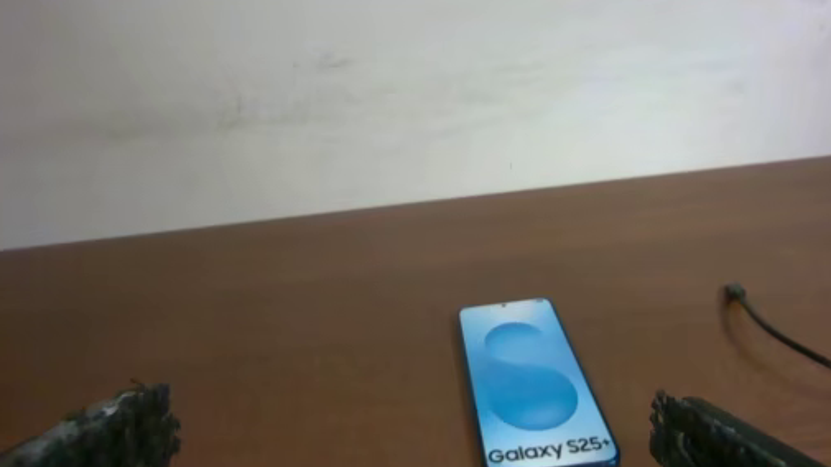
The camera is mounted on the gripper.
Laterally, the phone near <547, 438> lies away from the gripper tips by 2.8 inches to the right.
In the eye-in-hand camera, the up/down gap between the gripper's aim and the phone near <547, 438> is 6.7 inches down.
